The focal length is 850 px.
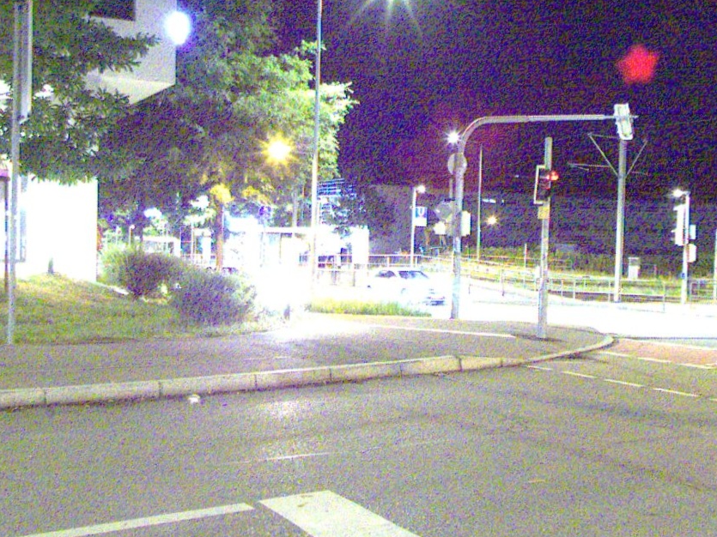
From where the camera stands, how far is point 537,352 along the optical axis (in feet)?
41.0

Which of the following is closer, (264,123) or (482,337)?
(482,337)

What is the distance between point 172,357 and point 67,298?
6211mm

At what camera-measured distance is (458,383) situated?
30.6 feet

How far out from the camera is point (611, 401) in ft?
28.3

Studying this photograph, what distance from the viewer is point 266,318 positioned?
12488mm

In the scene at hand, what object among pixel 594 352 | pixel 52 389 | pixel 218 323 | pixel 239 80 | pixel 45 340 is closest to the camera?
pixel 52 389

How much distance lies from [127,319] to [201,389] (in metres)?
3.85

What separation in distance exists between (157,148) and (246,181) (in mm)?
4632

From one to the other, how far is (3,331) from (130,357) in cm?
174

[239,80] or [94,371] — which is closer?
[94,371]

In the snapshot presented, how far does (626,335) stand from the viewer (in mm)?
15687

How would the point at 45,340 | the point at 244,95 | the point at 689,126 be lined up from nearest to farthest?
the point at 45,340 → the point at 244,95 → the point at 689,126

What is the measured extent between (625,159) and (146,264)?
28540mm

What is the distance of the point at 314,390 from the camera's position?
825 cm

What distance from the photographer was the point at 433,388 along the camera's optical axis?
889cm

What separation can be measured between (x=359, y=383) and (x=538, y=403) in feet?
5.89

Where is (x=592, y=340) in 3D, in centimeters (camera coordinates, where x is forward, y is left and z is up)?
(1438, -378, -113)

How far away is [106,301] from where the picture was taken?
1412 cm

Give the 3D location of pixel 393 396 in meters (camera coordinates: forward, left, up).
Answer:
(8.19, -0.32, -1.18)

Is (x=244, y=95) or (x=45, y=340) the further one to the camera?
(x=244, y=95)

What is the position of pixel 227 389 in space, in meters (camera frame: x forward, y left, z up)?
(8.00, 1.26, -1.12)

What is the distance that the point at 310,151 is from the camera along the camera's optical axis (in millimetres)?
28478
